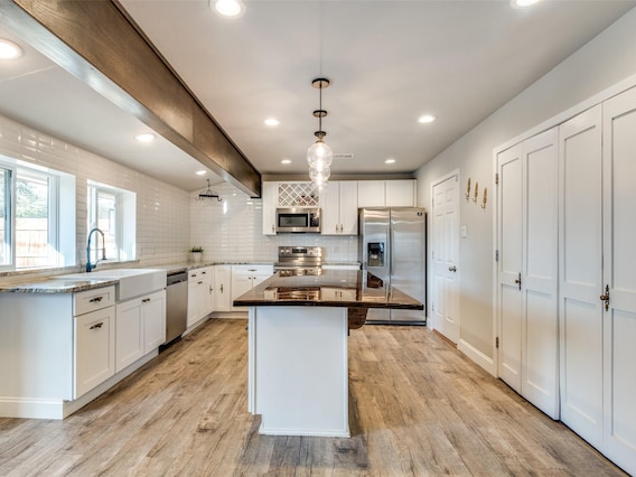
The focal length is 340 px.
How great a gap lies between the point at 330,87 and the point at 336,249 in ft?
11.3

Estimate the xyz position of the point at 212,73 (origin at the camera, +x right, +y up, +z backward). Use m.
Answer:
(-0.71, 1.10, -2.26)

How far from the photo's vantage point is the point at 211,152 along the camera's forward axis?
3.14m

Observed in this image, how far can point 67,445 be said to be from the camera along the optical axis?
1967 mm

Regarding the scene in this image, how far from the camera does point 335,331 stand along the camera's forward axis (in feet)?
6.94

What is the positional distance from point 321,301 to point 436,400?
1467mm

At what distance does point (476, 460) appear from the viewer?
1907mm

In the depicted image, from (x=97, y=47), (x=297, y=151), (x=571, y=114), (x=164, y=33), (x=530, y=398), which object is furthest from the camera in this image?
(x=297, y=151)

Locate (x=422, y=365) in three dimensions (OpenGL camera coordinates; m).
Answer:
(1.01, -1.23, -3.37)

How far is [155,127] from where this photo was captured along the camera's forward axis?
7.25ft

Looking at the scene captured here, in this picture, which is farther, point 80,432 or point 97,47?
point 80,432

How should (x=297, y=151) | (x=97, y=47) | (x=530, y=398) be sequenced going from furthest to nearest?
(x=297, y=151), (x=530, y=398), (x=97, y=47)

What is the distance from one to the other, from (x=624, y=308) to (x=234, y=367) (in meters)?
2.90

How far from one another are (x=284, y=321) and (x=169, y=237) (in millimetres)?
3492

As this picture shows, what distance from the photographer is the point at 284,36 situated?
188 centimetres

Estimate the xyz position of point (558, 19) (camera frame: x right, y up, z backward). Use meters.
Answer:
(1.24, 1.13, -1.83)

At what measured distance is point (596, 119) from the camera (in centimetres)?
202

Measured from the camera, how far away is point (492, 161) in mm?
3178

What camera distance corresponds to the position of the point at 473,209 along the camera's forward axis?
3555 mm

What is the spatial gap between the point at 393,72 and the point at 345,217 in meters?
3.24

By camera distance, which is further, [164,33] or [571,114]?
[571,114]

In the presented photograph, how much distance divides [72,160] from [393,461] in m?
3.41

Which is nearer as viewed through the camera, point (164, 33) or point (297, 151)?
point (164, 33)
